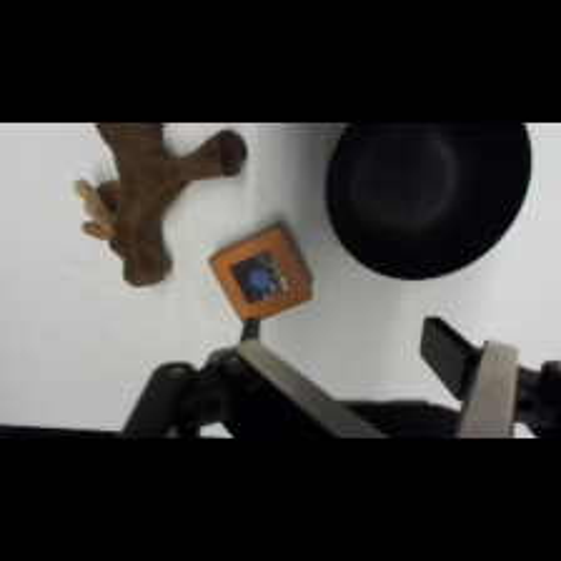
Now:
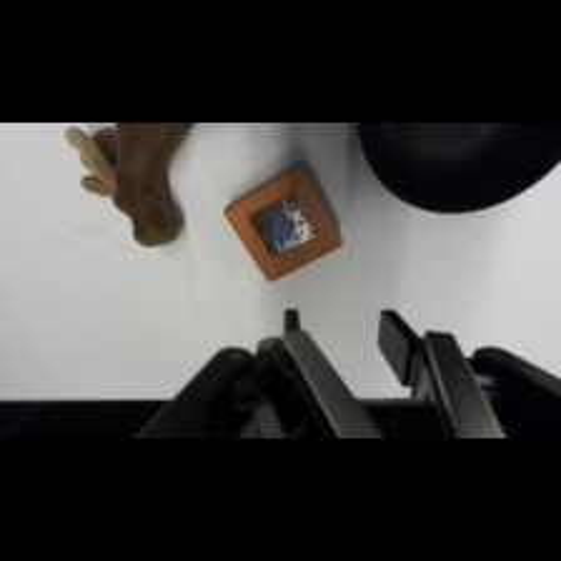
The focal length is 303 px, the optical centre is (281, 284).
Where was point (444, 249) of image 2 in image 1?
[406, 307]
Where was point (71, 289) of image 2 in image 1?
[57, 319]
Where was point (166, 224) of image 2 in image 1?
[154, 267]
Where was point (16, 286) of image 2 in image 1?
[3, 313]
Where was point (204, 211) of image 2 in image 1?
[190, 258]
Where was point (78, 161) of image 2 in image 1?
[82, 208]
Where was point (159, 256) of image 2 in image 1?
[144, 295]
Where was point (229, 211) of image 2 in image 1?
[212, 260]
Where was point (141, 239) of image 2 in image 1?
[130, 279]
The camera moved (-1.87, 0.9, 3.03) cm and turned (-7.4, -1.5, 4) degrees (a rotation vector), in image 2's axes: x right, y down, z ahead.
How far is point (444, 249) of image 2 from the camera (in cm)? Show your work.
Same point in image 1: (406, 307)
Lens distortion: small
With the camera's turn undone = (406, 307) rotated by (7.4, 1.5, -4) degrees = (415, 259)
Parallax in x = 415 − 444 = -29 px
Pixels from centre = 415 − 281 = 134 px
Depth = (focal length × move right − pixels from centre × move ahead) ÷ parallax = (303 × (-1.87) − 134 × 3.03) ÷ (-29) = (-566.61 − 406.02) ÷ (-29) = -972.63 ÷ (-29) = 33.5 cm
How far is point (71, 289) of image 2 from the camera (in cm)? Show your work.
Same point in image 1: (57, 319)
Lens distortion: small
With the camera's turn undone = (57, 319) rotated by (7.4, 1.5, -4) degrees = (73, 294)
Parallax in y = 294 − 289 = 5 px, too small to triangulate
Depth ≈ 39.1 cm
